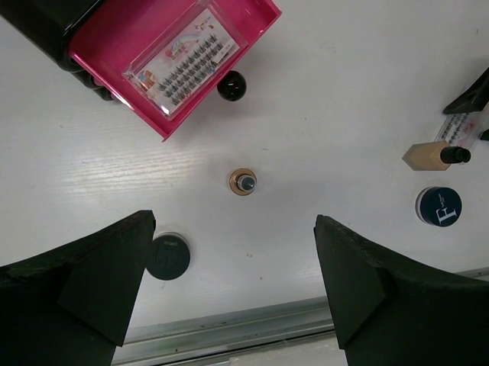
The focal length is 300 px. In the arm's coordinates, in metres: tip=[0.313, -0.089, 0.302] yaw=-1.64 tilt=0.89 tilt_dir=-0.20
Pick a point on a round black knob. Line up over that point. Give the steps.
Round black knob: pixel (232, 85)
Spot straight below the gripper: (209, 195)
Offset right in the image ≈ 0.017 m
Offset up in the image ≈ 0.114 m
Image right, in the arm's axes = (cos(yaw), sin(yaw)) = (cos(-1.64), sin(-1.64)) = (-0.069, -0.998)
Image up, in the arm's axes = (-sin(yaw), cos(yaw)) = (0.998, -0.069)
Move = offset right * image right + offset up * image up = 0.017 * (-0.069, -0.998) + 0.114 * (0.998, -0.069) = (0.113, -0.025) m
Goal = tip + move = (0.313, -0.089) + (0.113, -0.025) = (0.426, -0.114) m
Length of the move = sqrt(0.113^2 + (-0.025)^2) = 0.116 m
Lined up to begin with (within 0.02 m)? 0.116 >= 0.02, so no
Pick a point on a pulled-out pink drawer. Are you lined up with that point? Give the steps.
Pulled-out pink drawer: pixel (252, 23)
Spot straight below the gripper: (209, 195)
Offset right in the image ≈ 0.039 m
Offset up in the image ≈ 0.187 m
Image right, in the arm's axes = (cos(yaw), sin(yaw)) = (cos(-1.64), sin(-1.64)) = (-0.069, -0.998)
Image up, in the arm's axes = (-sin(yaw), cos(yaw)) = (0.998, -0.069)
Move = offset right * image right + offset up * image up = 0.039 * (-0.069, -0.998) + 0.187 * (0.998, -0.069) = (0.184, -0.052) m
Goal = tip + move = (0.313, -0.089) + (0.184, -0.052) = (0.497, -0.141) m
Length of the move = sqrt(0.184^2 + (-0.052)^2) = 0.191 m
Lined up (within 0.02 m)? 0.191 >= 0.02, so no
